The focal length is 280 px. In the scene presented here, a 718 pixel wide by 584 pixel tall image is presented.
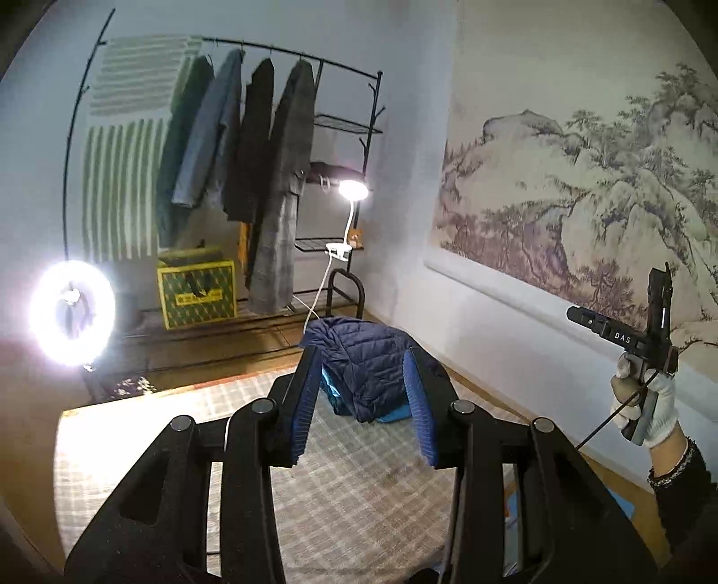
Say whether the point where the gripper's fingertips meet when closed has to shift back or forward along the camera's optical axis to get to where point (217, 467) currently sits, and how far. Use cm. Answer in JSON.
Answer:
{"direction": "forward", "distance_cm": 28.1}

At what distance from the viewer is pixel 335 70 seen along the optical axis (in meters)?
1.264

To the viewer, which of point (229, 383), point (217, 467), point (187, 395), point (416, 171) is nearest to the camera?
point (217, 467)

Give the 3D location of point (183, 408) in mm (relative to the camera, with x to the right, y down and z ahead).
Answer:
(-437, 303, 535)

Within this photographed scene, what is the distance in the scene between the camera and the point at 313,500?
1.328ft

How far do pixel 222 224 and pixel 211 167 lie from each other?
46.6 centimetres

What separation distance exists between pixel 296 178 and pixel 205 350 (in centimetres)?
95.7

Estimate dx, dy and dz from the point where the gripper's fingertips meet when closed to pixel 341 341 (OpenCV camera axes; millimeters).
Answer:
(-50, 115, 598)

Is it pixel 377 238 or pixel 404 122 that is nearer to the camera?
pixel 404 122

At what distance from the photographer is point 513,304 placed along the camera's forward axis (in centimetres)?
113.0

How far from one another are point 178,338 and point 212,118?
110.9 cm

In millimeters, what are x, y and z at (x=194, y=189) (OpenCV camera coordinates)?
(-503, -289, 699)

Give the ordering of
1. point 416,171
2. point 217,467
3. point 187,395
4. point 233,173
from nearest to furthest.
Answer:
1. point 217,467
2. point 187,395
3. point 233,173
4. point 416,171

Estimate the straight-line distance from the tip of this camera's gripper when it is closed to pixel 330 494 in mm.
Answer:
478

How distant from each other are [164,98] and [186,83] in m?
0.169

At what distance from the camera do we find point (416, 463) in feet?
1.712

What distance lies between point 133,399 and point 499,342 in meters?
1.449

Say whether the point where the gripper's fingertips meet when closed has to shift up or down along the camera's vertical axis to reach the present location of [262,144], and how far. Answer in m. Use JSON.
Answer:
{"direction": "up", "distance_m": 0.510}

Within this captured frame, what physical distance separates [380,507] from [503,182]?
128.5cm

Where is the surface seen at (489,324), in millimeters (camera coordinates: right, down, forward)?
(635, 190, 1249)

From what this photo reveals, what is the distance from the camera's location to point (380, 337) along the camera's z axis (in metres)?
0.783

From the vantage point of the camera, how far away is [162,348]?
112.8cm

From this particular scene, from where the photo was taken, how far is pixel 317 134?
152.1 cm

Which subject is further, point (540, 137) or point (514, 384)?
point (514, 384)

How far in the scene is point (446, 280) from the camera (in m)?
1.446

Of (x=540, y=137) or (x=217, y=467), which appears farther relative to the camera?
(x=540, y=137)

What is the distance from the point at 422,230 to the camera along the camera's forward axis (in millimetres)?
1545
